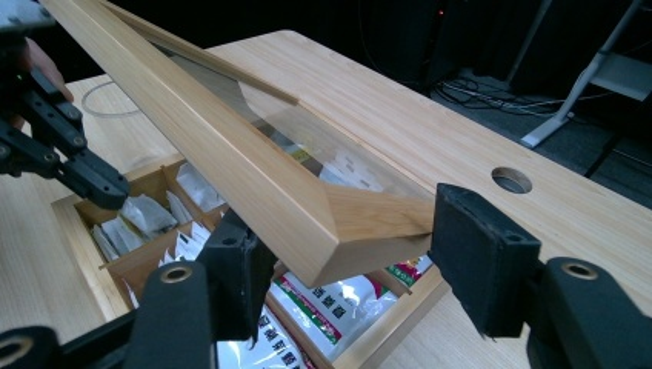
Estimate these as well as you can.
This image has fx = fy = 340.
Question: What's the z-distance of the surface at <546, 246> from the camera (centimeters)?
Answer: 34.7

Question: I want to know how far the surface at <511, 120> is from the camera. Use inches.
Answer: 71.7

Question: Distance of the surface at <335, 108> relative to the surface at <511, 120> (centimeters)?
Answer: 166.9

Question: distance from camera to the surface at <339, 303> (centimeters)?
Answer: 21.1

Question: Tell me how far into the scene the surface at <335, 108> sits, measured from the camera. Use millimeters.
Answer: 506

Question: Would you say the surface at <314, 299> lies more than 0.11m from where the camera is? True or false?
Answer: True

